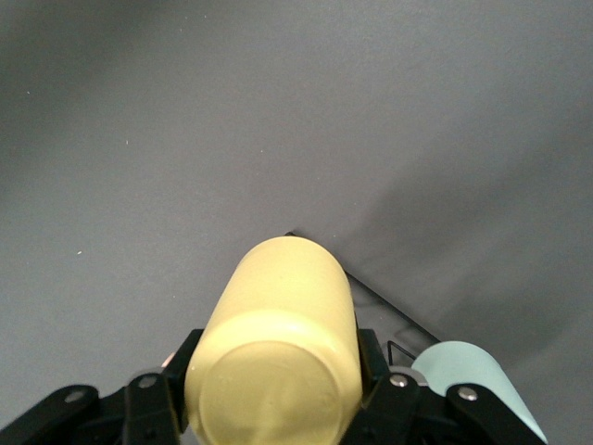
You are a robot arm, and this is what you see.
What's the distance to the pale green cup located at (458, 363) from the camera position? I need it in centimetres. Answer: 24.1 cm
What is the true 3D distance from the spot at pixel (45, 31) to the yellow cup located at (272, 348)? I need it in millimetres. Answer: 406 mm
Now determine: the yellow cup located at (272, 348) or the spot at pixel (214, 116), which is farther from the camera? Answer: the spot at pixel (214, 116)
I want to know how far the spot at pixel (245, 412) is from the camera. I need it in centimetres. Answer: 12.1 cm
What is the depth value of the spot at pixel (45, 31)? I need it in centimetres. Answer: 35.0 cm
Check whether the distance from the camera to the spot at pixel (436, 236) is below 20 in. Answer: yep
